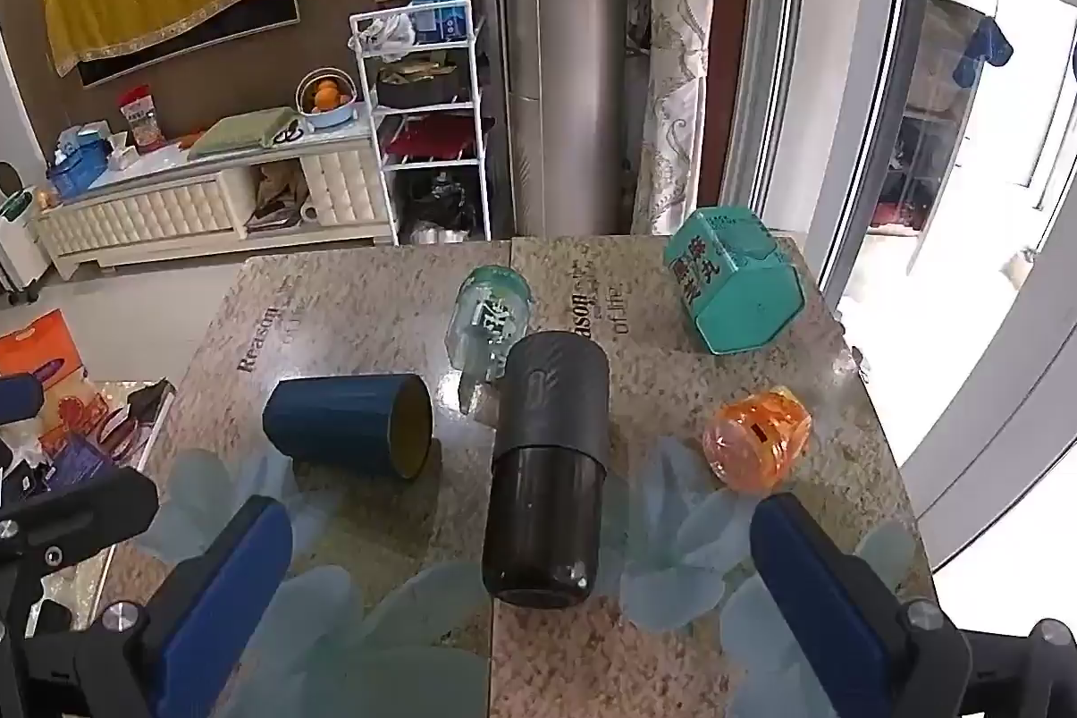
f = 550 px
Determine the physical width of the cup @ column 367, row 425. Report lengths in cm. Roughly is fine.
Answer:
Roughly 7 centimeters.
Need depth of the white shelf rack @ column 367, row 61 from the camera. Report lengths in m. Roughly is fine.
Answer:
The camera is 1.33 meters from the white shelf rack @ column 367, row 61.
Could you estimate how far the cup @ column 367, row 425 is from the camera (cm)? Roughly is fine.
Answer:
Looks like 35 centimeters.
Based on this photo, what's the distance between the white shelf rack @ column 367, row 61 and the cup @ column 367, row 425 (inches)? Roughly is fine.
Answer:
Close to 52 inches.
